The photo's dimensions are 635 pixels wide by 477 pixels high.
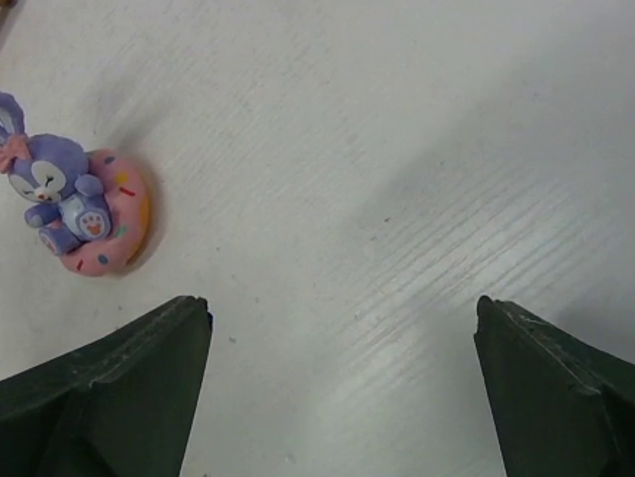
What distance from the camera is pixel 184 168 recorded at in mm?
269

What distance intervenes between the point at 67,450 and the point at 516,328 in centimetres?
8.3

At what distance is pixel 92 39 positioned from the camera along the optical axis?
12.38 inches

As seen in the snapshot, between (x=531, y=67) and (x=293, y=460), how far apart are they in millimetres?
171

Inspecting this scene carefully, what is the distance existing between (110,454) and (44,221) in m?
0.207

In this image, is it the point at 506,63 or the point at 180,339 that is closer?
the point at 180,339

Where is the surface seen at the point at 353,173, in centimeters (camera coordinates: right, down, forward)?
(1.4, -2.6, 22.4)

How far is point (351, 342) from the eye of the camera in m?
0.218

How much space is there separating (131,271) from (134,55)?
11.1 cm

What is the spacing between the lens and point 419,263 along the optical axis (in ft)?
0.677

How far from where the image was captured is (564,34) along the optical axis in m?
0.186

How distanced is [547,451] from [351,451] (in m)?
0.126

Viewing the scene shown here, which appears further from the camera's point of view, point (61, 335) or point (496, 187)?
point (61, 335)

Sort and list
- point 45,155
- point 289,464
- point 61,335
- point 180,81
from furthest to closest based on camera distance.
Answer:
point 61,335, point 180,81, point 45,155, point 289,464

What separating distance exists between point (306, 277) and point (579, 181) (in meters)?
0.108

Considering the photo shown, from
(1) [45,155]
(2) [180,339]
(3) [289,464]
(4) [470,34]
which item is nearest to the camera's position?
(2) [180,339]

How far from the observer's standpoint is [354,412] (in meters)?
0.215

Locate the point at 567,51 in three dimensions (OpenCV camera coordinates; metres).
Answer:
(0.085, -0.063, 0.186)

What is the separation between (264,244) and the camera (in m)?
0.242

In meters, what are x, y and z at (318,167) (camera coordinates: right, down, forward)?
(0.000, -0.029, 0.232)

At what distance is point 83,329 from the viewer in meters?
0.295

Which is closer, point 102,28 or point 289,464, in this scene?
point 289,464

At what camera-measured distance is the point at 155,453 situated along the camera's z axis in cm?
11.4
